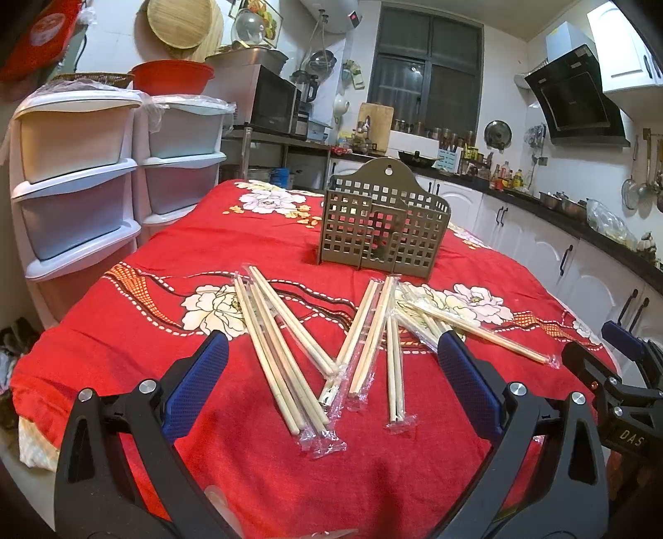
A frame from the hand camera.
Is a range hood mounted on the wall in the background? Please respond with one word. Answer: Yes
Where along the depth axis is pixel 315,67, counting from the camera in cm? Answer: 172.5
Answer this for the image: pixel 438,263 closer to the camera than the grey-brown perforated utensil holder at 383,232? Answer: No
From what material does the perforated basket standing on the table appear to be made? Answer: Plastic
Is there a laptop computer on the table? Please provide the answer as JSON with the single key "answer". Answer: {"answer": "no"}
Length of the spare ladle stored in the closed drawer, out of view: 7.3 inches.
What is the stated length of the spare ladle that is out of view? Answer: 7.3 inches
Identify whichever of pixel 525,388 and the red floral tablecloth at 174,257 lies farther from the camera. Answer: red floral tablecloth at 174,257
